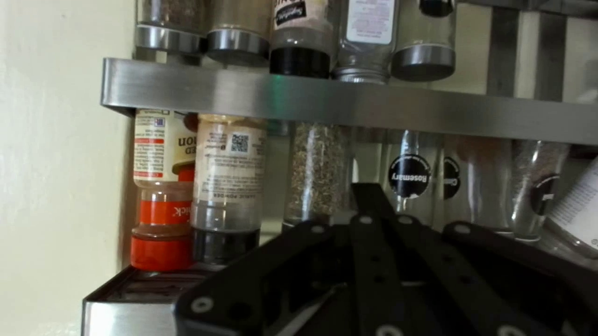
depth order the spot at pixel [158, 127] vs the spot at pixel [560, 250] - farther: The spot at pixel [560, 250].
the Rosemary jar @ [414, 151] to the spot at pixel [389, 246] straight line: 15.3 cm.
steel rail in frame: Yes.
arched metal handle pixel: Not in the image.
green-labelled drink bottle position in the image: Can't see any green-labelled drink bottle.
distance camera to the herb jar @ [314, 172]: 20.4 cm.
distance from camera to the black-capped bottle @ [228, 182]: 20.2 cm.
